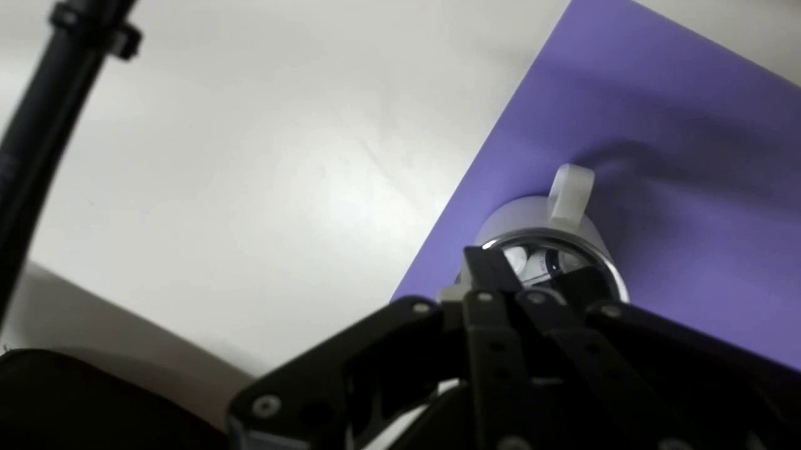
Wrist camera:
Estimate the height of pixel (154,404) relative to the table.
Relative to the table, the height of pixel (154,404) is 0.021 m.

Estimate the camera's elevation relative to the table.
The camera is 0.325 m above the table.

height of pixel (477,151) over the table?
Relative to the table, the height of pixel (477,151) is 0.000 m.

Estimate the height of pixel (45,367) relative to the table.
Relative to the table, the height of pixel (45,367) is 0.028 m.

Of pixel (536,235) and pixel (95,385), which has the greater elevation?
Of pixel (536,235) and pixel (95,385), pixel (536,235) is higher.

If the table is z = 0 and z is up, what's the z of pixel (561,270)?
Relative to the table, the height of pixel (561,270) is 0.092 m.

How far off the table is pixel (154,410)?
Pixel (154,410) is 0.029 m above the table.

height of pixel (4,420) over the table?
Measured up from the table, pixel (4,420) is at 0.096 m.

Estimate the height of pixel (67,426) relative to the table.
Measured up from the table, pixel (67,426) is at 0.079 m.

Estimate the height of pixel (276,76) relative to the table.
Measured up from the table, pixel (276,76) is at 0.000 m.

